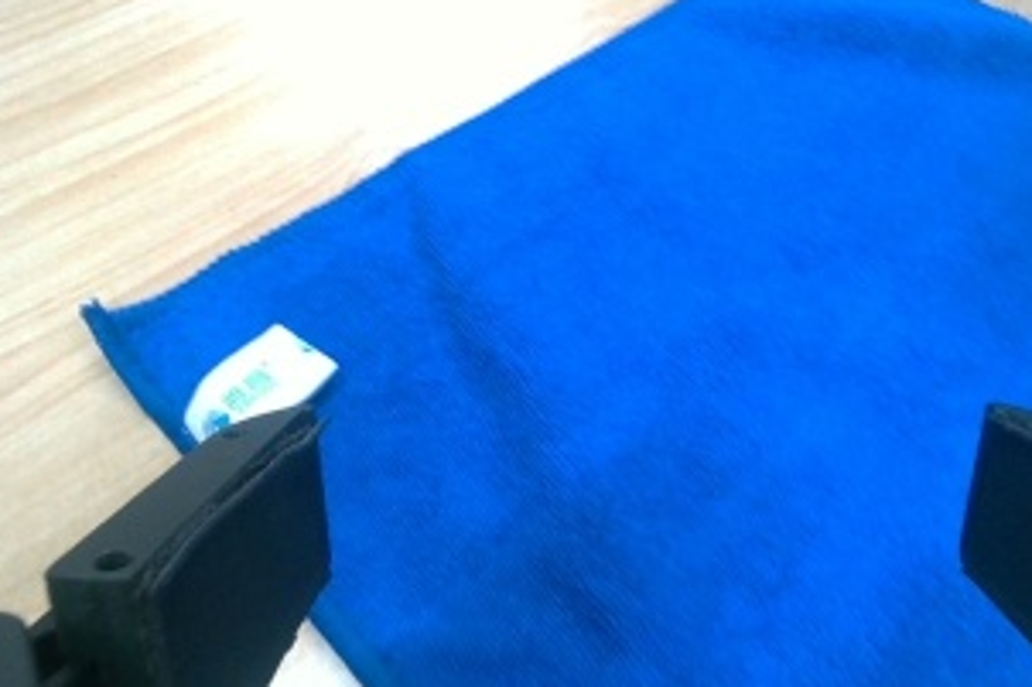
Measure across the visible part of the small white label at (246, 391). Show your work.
True size ≈ 3.3 cm
Endpoints: (188, 430), (313, 347)
Size in pixels = √((313 - 188)² + (430 - 347)²) = 150 px
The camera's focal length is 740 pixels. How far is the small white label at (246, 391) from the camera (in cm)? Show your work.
Depth = focal length · true size / size in pixels = 740 · 3.3 / 150 = 16.3 cm
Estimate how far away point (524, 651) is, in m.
0.15
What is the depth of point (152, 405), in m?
0.17
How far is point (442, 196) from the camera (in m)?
0.21
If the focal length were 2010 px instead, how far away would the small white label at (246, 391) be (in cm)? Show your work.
Depth = focal length · true size / size in pixels = 2010 · 3.3 / 150 = 44.2 cm
